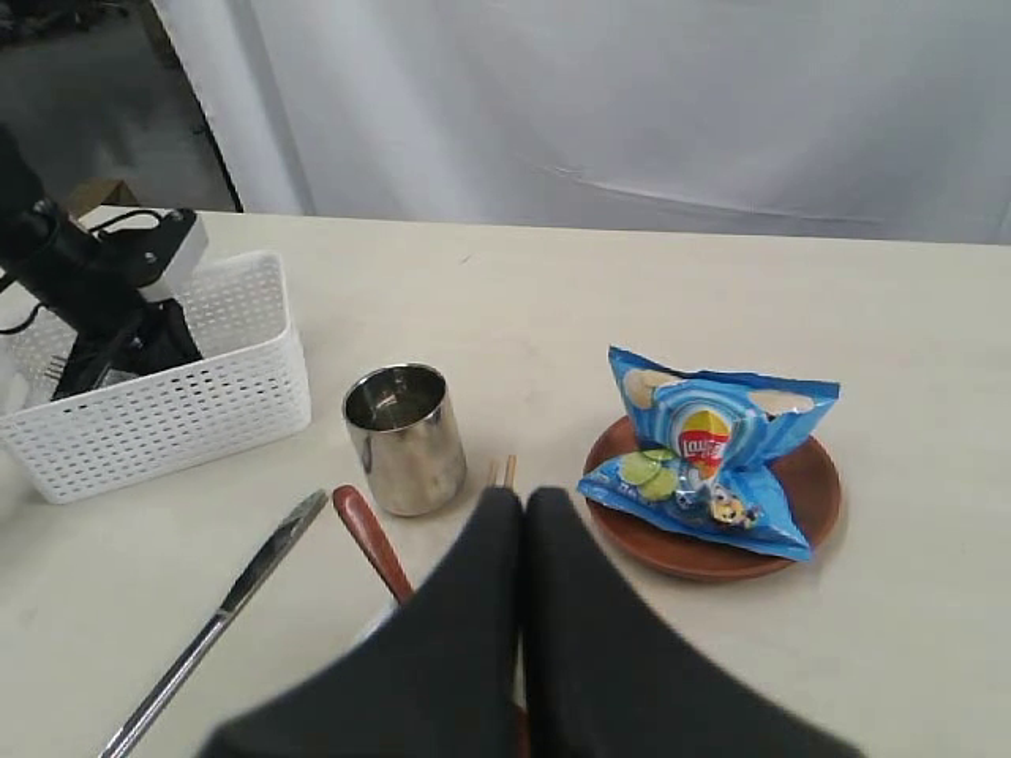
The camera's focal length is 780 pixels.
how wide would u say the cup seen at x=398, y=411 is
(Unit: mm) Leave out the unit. 61
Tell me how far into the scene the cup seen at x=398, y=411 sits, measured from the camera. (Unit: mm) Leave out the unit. 524
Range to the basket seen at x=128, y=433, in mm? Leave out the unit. 555
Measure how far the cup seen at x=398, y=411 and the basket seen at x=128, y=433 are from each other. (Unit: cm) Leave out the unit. 19.8
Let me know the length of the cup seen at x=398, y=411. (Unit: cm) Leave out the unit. 9.8
